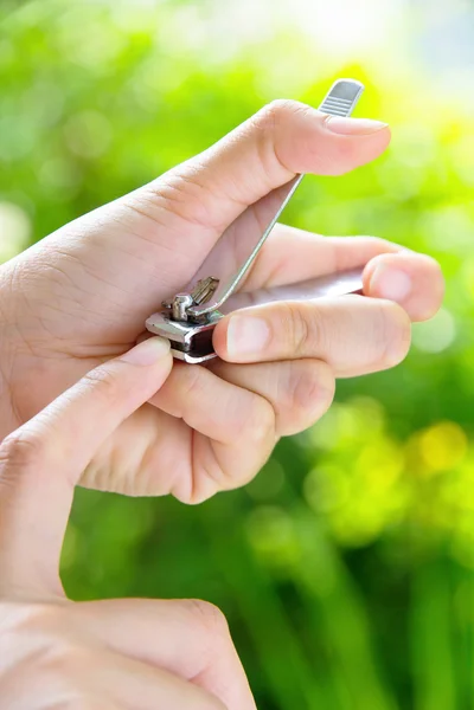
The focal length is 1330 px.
**wondering how long the metal nail clipper is
(Unit: millimeters)**
A ruler laid along the metal nail clipper would read about 82 mm.

**Distance of the metal nail clipper from the lens? (Unit: millimeters)**
The metal nail clipper lies at roughly 333 mm from the camera.

